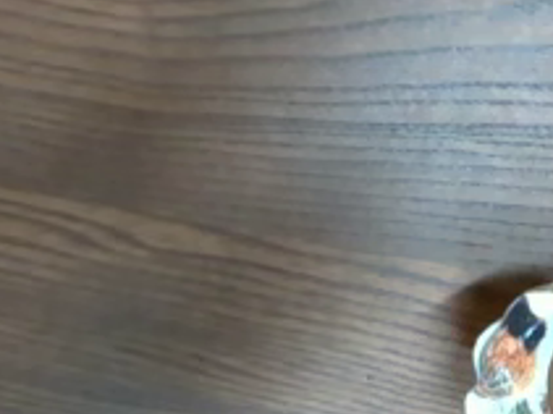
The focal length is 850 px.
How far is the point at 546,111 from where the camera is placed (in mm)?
340

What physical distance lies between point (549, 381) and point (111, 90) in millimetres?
206

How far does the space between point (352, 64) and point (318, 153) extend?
38 mm

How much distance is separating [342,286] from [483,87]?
0.100 m

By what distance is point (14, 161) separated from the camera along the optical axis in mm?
350

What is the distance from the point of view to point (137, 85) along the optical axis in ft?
1.133

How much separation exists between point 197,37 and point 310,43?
45 millimetres

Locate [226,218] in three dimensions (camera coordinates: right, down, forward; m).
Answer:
(-0.019, 0.005, 0.350)

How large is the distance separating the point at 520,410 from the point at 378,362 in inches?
2.49

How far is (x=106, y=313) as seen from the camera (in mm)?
355

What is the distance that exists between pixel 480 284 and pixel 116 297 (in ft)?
0.490

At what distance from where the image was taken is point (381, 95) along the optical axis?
0.342m

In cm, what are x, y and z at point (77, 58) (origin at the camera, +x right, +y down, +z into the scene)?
(-7.7, -5.8, 34.5)

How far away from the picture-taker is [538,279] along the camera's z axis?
34.8cm

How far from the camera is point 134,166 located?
0.349 meters

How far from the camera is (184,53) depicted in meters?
0.344

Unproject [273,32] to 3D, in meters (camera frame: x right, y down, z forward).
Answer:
(0.000, -0.069, 0.341)

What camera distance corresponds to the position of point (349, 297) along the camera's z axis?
351 mm
